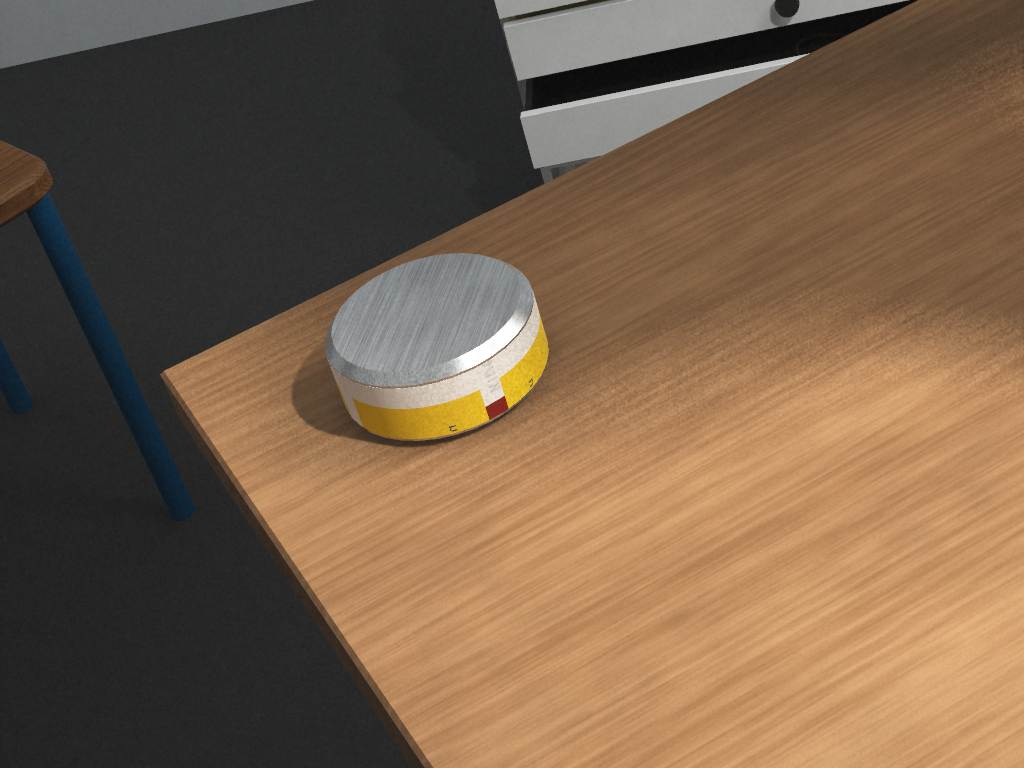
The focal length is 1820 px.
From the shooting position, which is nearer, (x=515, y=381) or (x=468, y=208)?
(x=515, y=381)

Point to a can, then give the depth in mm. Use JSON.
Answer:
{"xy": [437, 347], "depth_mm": 691}

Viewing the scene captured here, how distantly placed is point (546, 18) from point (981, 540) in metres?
1.548

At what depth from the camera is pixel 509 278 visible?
716mm

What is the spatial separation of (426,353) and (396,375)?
0.048 feet

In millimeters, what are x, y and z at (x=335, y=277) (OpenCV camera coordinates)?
(-233, -140, 2396)

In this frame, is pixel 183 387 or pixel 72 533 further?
pixel 72 533

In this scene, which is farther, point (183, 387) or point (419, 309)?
point (183, 387)

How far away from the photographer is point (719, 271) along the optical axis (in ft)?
2.452

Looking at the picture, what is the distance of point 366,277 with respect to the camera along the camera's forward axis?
810 mm

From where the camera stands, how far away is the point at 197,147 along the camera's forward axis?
2793mm

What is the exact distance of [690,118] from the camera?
2.792 feet

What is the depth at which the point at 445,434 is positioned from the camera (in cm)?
69.7

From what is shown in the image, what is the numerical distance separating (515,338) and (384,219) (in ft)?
5.947

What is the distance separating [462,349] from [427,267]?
2.51 inches

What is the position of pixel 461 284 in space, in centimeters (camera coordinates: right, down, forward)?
(-2.0, -3.9, 72.1)

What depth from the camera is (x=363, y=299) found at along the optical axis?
73.0 cm

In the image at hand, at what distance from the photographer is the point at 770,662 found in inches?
22.52
